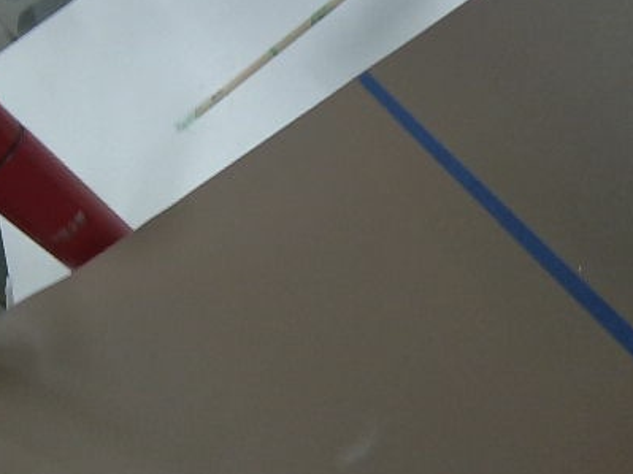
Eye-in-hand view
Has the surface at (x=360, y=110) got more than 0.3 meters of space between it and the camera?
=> Yes
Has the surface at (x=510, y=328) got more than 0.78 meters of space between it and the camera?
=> No
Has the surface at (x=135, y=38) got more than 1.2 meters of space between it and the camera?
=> No
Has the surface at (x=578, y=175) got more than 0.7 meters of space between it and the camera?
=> No
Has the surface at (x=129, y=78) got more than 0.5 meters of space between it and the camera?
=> Yes
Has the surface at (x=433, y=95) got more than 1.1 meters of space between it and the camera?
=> No
